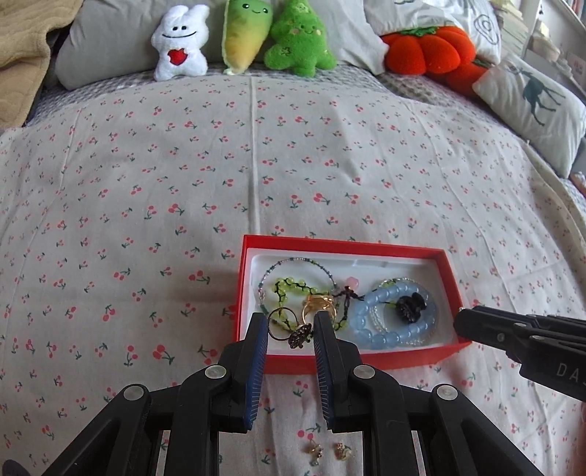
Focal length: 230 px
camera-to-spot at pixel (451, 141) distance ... 16 in.
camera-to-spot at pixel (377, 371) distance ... 3 in.
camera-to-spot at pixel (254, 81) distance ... 15 in.
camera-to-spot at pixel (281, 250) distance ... 8 in.
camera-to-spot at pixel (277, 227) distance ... 11 in.
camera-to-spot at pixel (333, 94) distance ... 15 in.
